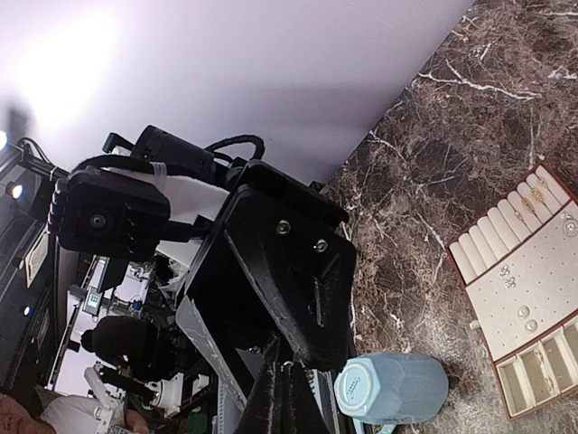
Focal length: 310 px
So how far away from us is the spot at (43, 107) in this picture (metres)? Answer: 0.55 metres
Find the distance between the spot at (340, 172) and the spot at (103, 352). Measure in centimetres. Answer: 255 centimetres
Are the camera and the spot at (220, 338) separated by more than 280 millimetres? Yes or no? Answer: no
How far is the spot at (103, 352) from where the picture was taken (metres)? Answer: 2.17 metres
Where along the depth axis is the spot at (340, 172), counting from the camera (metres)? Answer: 0.66 metres
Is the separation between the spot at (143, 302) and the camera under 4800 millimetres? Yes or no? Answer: yes
